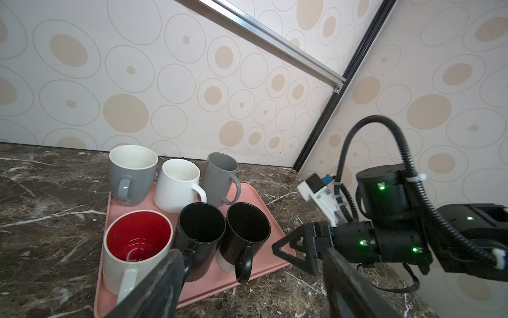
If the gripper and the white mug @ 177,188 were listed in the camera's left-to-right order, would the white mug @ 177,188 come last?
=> no
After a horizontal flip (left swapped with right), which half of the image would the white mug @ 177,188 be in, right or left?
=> right
